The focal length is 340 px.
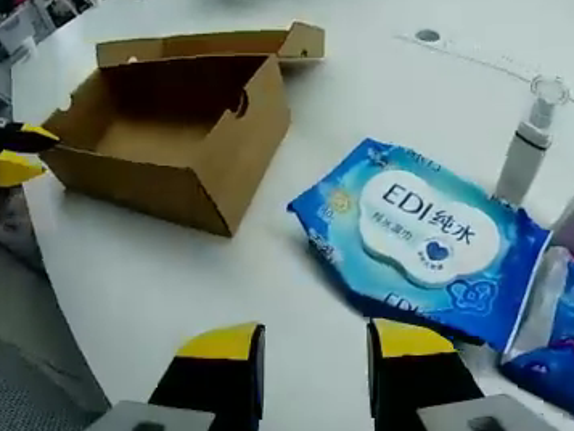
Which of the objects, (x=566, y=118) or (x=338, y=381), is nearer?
(x=338, y=381)

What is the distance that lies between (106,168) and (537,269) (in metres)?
0.358

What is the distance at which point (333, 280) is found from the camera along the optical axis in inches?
10.13

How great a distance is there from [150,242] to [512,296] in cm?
31.2

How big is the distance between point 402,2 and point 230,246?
0.550 meters

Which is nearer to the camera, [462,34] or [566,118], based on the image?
[566,118]

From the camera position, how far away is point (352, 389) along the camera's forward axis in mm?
207

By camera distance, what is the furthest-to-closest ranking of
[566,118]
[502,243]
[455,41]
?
[455,41] > [566,118] > [502,243]

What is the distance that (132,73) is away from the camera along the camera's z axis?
39.1 cm

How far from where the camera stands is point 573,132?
274 mm

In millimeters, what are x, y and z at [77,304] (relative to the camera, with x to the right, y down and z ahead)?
(-215, 97, 293)

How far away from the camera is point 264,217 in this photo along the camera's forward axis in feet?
1.003

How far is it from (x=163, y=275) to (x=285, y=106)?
21.0 centimetres

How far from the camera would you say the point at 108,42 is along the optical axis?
0.410 meters

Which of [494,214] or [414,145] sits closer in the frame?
[494,214]

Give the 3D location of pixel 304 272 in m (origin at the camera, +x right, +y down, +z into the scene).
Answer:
(0.014, 0.046, 0.267)

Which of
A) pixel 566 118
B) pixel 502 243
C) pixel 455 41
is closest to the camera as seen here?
pixel 502 243

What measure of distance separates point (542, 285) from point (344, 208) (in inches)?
6.11

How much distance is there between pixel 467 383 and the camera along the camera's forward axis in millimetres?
70

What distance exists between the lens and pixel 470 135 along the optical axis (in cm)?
30.7

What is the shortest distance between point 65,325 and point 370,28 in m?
0.585

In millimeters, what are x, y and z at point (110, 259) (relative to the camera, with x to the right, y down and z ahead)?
(-183, 50, 316)

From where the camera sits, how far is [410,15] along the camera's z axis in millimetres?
480
